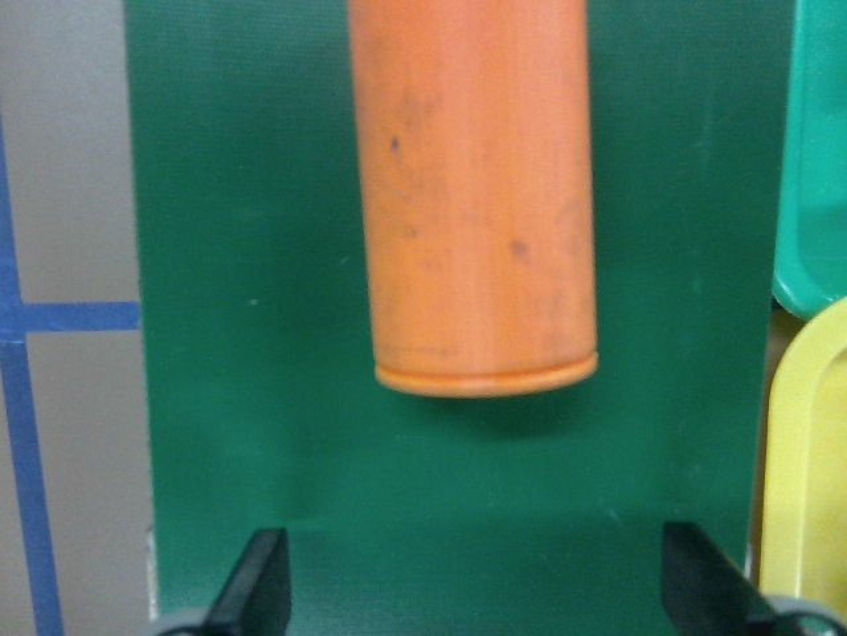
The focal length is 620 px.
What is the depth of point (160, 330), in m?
0.14
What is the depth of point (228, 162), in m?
0.14
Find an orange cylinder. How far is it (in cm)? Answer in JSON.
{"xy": [471, 86], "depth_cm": 10.8}
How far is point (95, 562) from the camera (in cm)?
22.8
